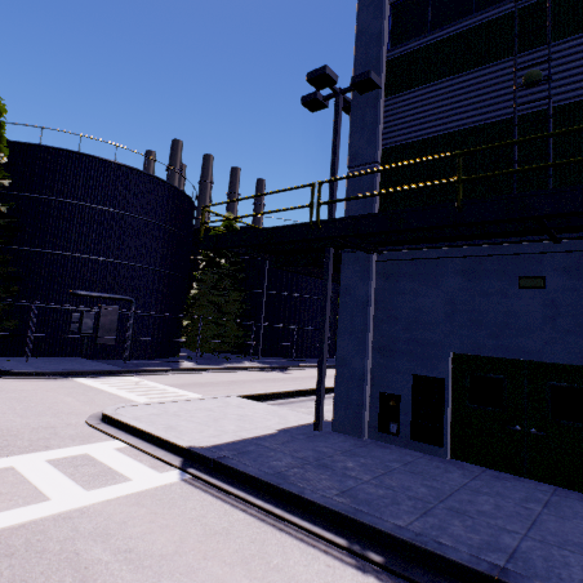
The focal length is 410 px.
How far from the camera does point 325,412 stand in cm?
1524

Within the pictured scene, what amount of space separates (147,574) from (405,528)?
3.48 meters

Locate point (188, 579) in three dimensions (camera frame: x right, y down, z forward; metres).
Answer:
(-1.19, 3.28, 4.80)

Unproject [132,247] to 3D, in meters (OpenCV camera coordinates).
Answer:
(-10.24, -2.91, 25.73)

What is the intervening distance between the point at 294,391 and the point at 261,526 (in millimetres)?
12099

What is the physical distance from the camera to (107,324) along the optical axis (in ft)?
79.8

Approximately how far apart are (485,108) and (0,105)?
21.7m

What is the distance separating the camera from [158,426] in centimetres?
1022

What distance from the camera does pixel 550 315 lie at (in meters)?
8.85

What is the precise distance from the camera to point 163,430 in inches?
390

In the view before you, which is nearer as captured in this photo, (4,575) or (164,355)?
(4,575)

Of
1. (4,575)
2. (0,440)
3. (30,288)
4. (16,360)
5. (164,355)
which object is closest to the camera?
(4,575)

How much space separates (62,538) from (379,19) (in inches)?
557

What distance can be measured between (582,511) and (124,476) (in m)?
7.98

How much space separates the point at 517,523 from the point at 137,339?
933 inches

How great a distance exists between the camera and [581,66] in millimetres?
8950

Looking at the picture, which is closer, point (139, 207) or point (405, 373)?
point (405, 373)

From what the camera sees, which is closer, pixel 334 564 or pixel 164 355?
pixel 334 564

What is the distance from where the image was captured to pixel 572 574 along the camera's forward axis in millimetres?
5346

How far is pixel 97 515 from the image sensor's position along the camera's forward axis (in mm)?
6032

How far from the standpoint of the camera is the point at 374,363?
11.1 m

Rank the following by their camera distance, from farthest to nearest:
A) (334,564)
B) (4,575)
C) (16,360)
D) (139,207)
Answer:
(139,207), (16,360), (334,564), (4,575)

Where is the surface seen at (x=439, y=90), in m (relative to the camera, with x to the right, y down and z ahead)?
(3.84, -5.29, 10.84)
